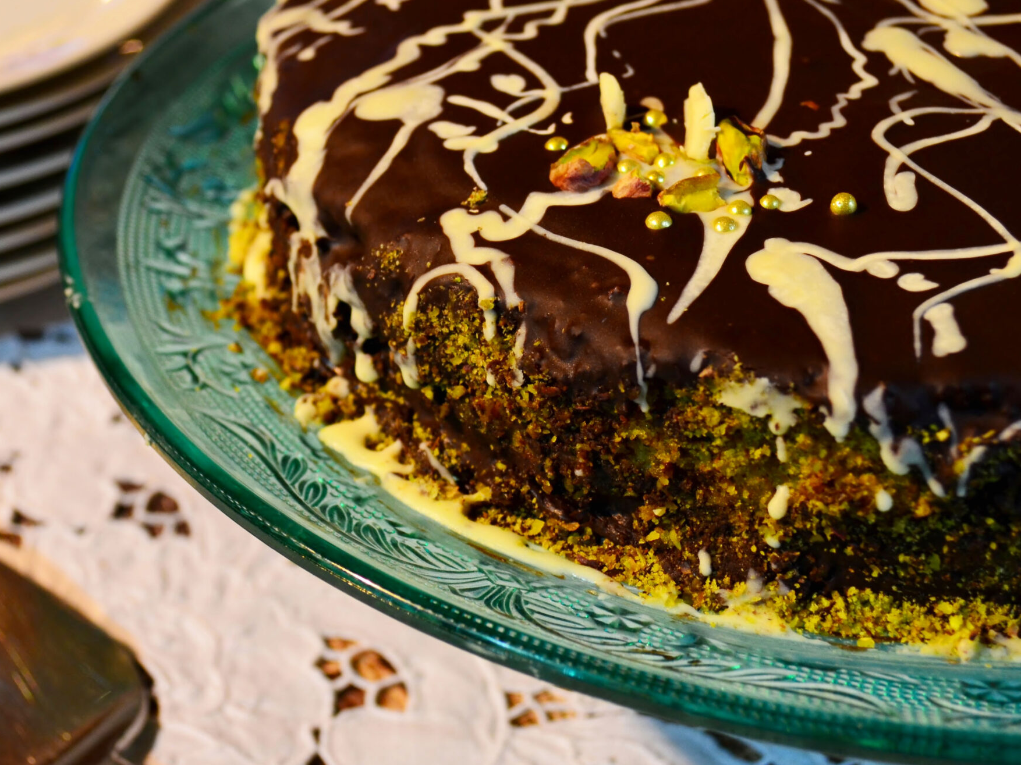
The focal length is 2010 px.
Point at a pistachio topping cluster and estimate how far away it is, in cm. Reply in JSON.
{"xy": [666, 167], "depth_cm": 41.7}
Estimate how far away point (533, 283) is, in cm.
40.2
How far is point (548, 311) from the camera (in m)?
0.399
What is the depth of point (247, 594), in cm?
48.2
